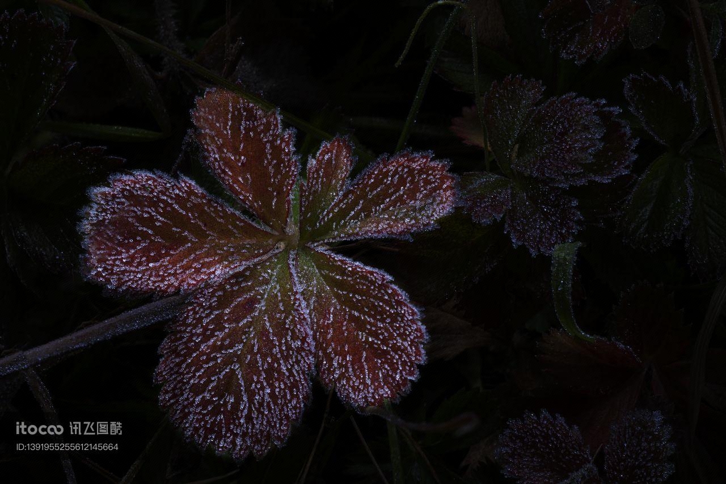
Measured from the camera, the frosted leaf at (240,360) is 10 centimeters away.
In this image, the depth of the green stem at (477,85) is roughly 12 centimeters.
Looking through the camera, the green leaf at (103,131) is about 13 centimeters away.
When the spot at pixel (80,30) and the spot at pixel (537,280) are compared by camera distance, the farther is the spot at pixel (80,30).
The plant stem at (426,78) lies at roughly 12 centimeters from the camera.
